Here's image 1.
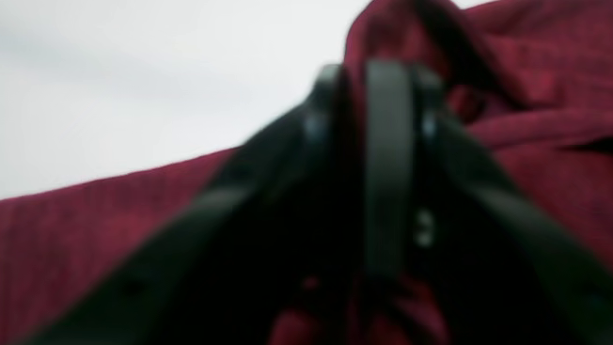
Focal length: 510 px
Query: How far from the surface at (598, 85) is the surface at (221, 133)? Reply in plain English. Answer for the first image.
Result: The 3D distance between the surface at (221, 133) and the surface at (598, 85) comes to 0.131m.
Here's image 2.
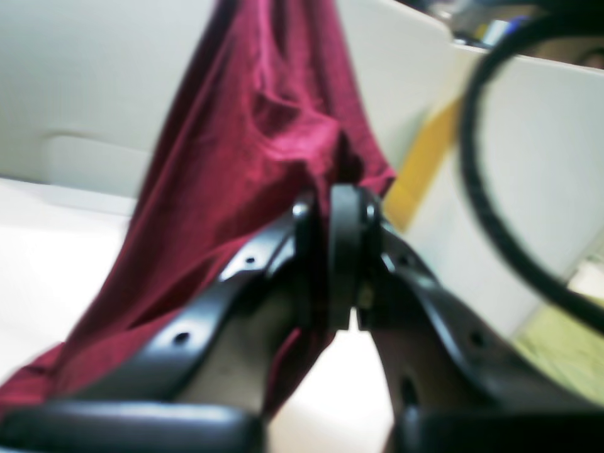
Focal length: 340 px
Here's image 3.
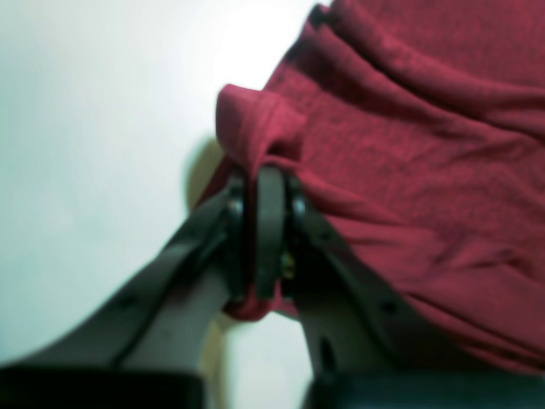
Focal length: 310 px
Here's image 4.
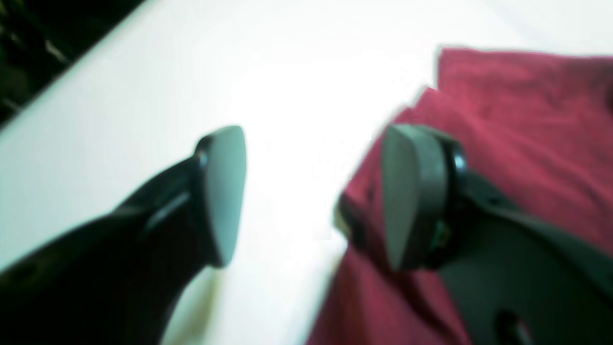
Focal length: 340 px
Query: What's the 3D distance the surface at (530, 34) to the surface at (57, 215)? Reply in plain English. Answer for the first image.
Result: Going straight from the surface at (530, 34) to the surface at (57, 215) covers 0.168m.
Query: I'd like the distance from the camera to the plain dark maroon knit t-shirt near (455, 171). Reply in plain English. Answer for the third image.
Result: Seen from the camera, the plain dark maroon knit t-shirt near (455, 171) lies at a depth of 0.188m.
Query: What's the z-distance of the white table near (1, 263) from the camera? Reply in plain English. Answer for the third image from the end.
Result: The camera depth at the white table near (1, 263) is 0.463m.
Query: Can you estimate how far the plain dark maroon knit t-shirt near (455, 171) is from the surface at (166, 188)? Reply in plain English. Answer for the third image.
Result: The distance separating the surface at (166, 188) and the plain dark maroon knit t-shirt near (455, 171) is roughly 0.166m.
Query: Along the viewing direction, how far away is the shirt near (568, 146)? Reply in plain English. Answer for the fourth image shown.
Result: The camera sees the shirt near (568, 146) at a depth of 0.197m.
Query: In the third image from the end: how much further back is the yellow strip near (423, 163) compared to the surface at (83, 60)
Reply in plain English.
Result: Depth-wise, the yellow strip near (423, 163) exceeds the surface at (83, 60) by 0.273m.
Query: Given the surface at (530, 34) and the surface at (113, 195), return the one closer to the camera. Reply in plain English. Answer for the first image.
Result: Checking the surface at (530, 34) against the surface at (113, 195), the one with less depth is the surface at (530, 34).
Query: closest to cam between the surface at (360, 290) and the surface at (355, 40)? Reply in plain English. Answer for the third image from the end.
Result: Checking the surface at (360, 290) against the surface at (355, 40), the one with less depth is the surface at (360, 290).
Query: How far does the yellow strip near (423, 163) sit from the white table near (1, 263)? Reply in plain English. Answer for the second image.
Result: The estimated distance from the yellow strip near (423, 163) to the white table near (1, 263) is 0.789m.
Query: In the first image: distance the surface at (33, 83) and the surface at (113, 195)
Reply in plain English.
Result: The distance separating the surface at (33, 83) and the surface at (113, 195) is roughly 0.088m.
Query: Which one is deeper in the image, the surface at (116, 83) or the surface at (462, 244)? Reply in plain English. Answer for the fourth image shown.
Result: From the camera's viewpoint, the farther of the surface at (462, 244) and the surface at (116, 83) is the surface at (116, 83).
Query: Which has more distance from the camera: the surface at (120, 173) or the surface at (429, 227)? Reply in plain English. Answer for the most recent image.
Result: Of the surface at (429, 227) and the surface at (120, 173), the more remote from the camera is the surface at (120, 173).
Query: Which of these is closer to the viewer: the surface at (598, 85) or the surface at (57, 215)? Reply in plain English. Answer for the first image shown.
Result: Looking at the surface at (598, 85) and the surface at (57, 215), what sits nearer the lens is the surface at (598, 85).
